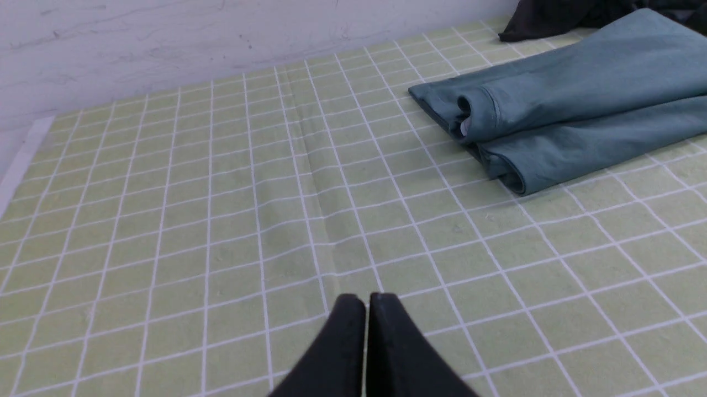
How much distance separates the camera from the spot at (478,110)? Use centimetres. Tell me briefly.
Maybe 49.0cm.
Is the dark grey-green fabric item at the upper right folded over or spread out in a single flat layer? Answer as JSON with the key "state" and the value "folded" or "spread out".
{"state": "folded"}
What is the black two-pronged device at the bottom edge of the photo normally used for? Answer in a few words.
gripping and picking up objects
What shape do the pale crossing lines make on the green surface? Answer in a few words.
rectangles in a grid
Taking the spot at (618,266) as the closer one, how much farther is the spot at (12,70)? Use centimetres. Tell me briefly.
That's about 30.7cm.
